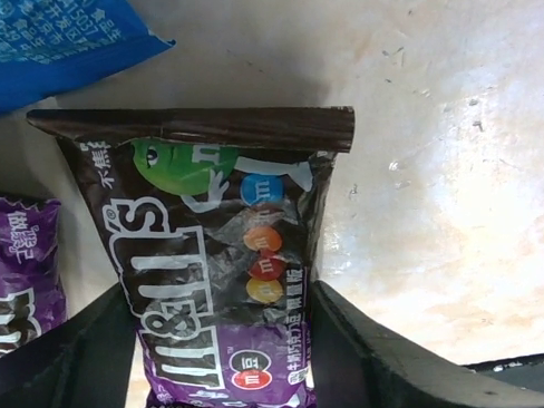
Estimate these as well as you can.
(1) What distance separates point x=405, y=389 from point x=180, y=381?
(A) 8.5 centimeters
(B) 15.2 centimeters
(C) 27.3 centimeters
Solution: A
(2) Could you work out the distance between point x=6, y=207 and point x=18, y=331?
(A) 17.0 centimeters
(B) 8.7 centimeters
(C) 4.4 centimeters
Solution: C
(3) Tell me how far into the scene point x=20, y=168 sits, measured from the camera.
(A) 11.0 centimeters
(B) 18.8 centimeters
Solution: A
(4) Point x=467, y=366 vs point x=80, y=346: how much deeper into the scene is the first?
(A) 6.6 centimeters
(B) 10.8 centimeters
Solution: B
(5) Depth to point x=18, y=331, please.
(A) 26.9 centimeters
(B) 18.2 centimeters
(C) 12.3 centimeters
Solution: C
(6) What's the spatial distance between point x=80, y=346 and point x=467, y=366?
(A) 7.4 centimeters
(B) 16.1 centimeters
(C) 34.7 centimeters
Solution: B
(7) Identify the one closer to the camera: point x=405, y=389 or point x=180, y=381.
(A) point x=405, y=389
(B) point x=180, y=381
Solution: A
(8) Please report the distance between the lens and point x=6, y=207.
(A) 5.6 centimeters
(B) 9.8 centimeters
(C) 3.2 centimeters
(D) 1.8 centimeters
Solution: B
